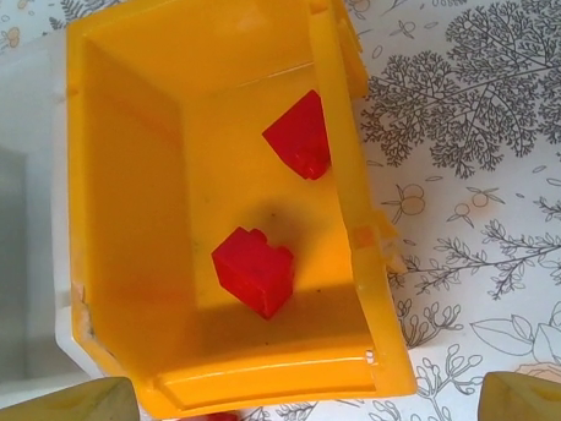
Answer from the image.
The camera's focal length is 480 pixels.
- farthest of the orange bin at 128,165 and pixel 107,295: orange bin at 128,165
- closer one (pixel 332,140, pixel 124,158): pixel 332,140
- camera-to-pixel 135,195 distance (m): 0.225
